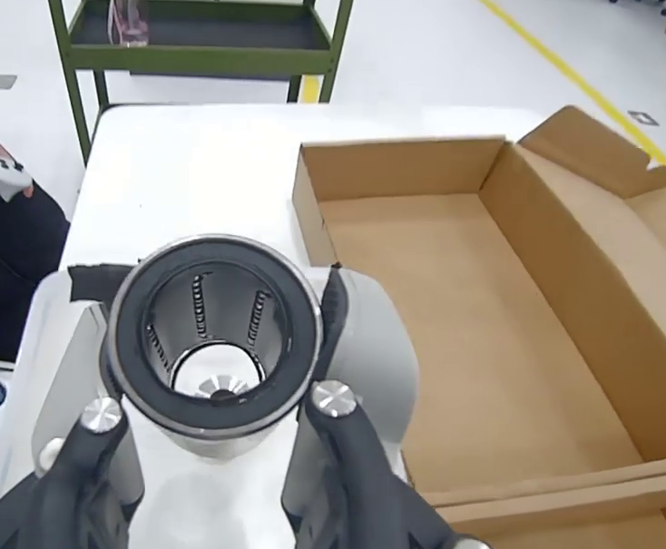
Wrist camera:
distance camera the surface at x=521, y=24
In cm, please.
Around 284 cm

distance camera the surface at x=61, y=148
In cm, please.
Around 136 cm

distance camera the surface at x=653, y=39
In cm, please.
Around 310 cm

distance camera the surface at x=649, y=132
In cm, please.
Around 213 cm

